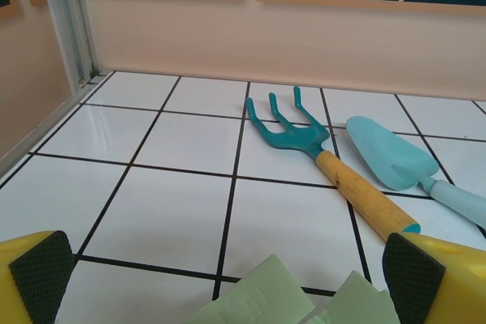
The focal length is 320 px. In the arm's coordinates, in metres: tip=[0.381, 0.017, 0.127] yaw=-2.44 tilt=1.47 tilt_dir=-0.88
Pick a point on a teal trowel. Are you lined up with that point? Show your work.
Teal trowel: at (401, 164)
Where the gripper would land if lowered straight down: below the picture
Offset right in the picture: about 0.167 m
Offset up in the picture: about 0.174 m
Picture right, in the arm's axes = (cos(yaw), sin(yaw)) = (cos(-2.44), sin(-2.44)) = (-0.764, -0.645)
Picture up, in the arm's axes = (-sin(yaw), cos(yaw)) = (0.645, -0.764)
Move = offset right * picture right + offset up * picture up = 0.167 * (-0.764, -0.645) + 0.174 * (0.645, -0.764) = (-0.015, -0.241) m
Target = tip + move = (0.381, 0.017) + (-0.015, -0.241) = (0.366, -0.224) m
Distance to move = sqrt((-0.015)^2 + (-0.241)^2) = 0.241 m
Lined up (within 0.02 m)? 0.241 >= 0.02, so no
